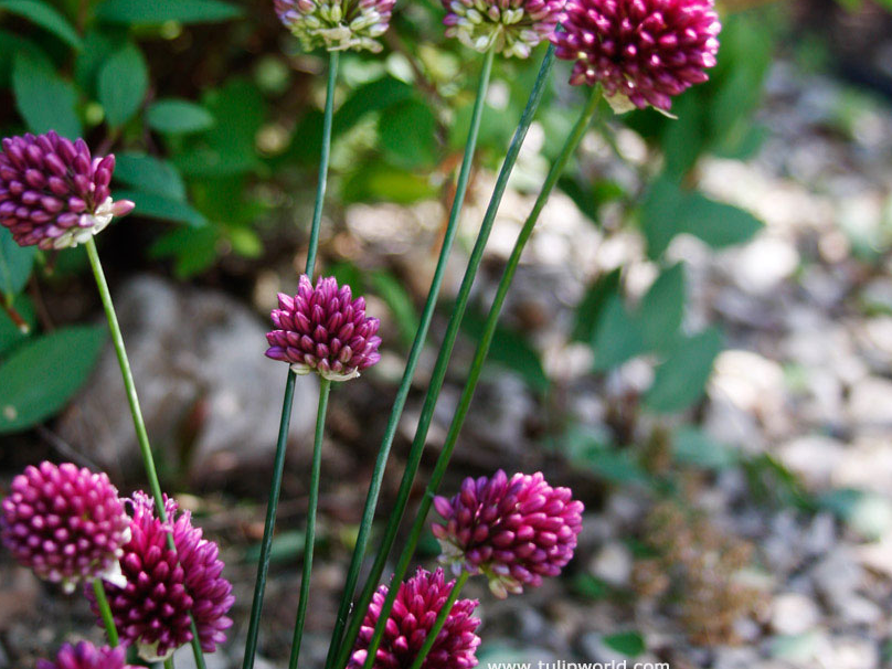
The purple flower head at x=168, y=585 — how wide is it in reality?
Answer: 1.1 inches
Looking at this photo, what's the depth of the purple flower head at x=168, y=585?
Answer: 12.4 inches
